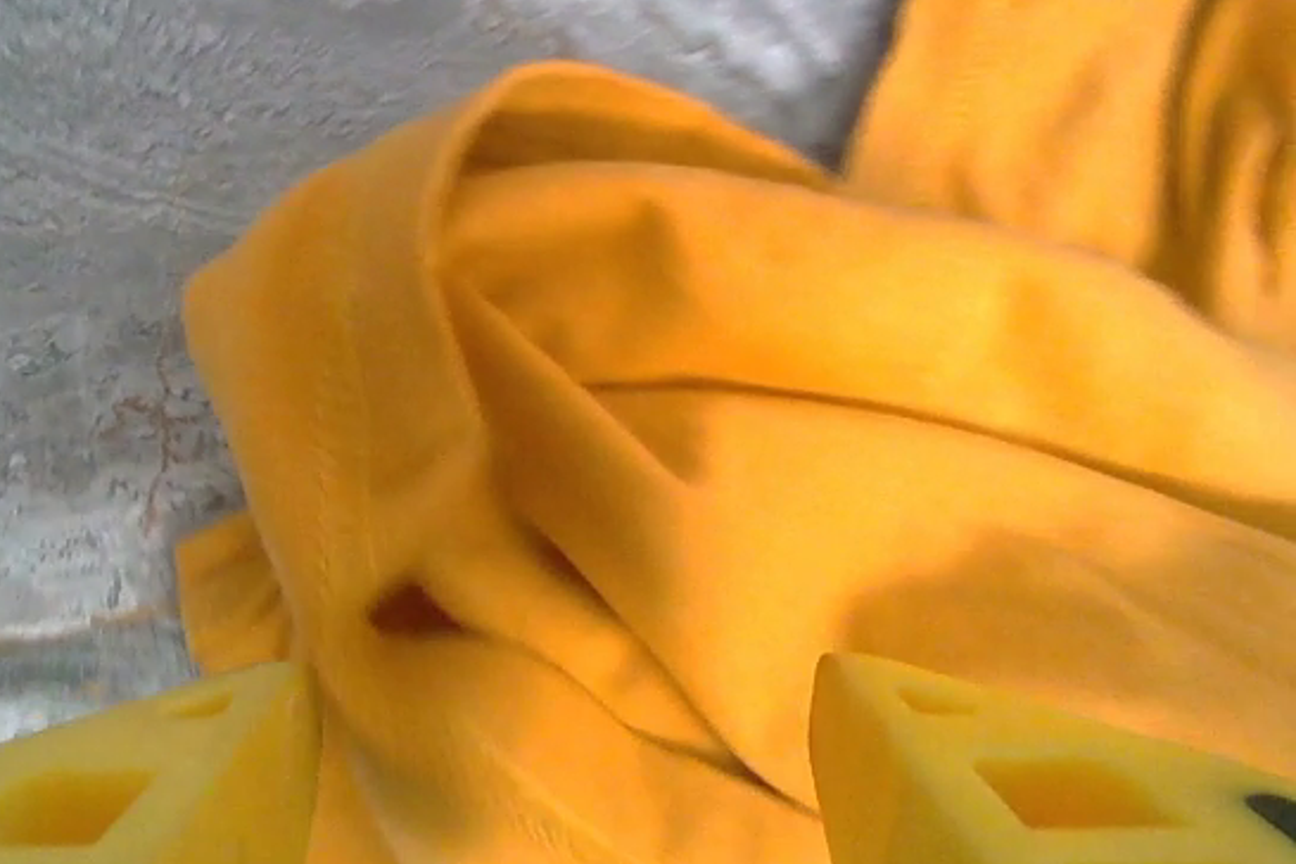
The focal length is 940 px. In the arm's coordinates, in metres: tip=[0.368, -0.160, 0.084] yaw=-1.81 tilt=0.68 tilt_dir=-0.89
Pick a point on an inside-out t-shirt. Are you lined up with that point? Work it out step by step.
Inside-out t-shirt: at (727, 385)
Spot straight below the gripper: (478, 659)
Gap right in the picture ≈ 0.037 m
Gap up in the picture ≈ 0.035 m
Picture right, in the arm's axes = (cos(yaw), sin(yaw)) = (cos(-1.81), sin(-1.81)) = (-0.237, -0.972)
Picture up, in the arm's axes = (-sin(yaw), cos(yaw)) = (0.972, -0.237)
Move = gap right * picture right + gap up * picture up = 0.037 * (-0.237, -0.972) + 0.035 * (0.972, -0.237) = (0.025, -0.044) m
Target = tip + move = (0.368, -0.160) + (0.025, -0.044) = (0.393, -0.204) m
Length of the move = sqrt(0.025^2 + (-0.044)^2) = 0.051 m
Lined up (within 0.02 m)? 0.051 >= 0.02, so no
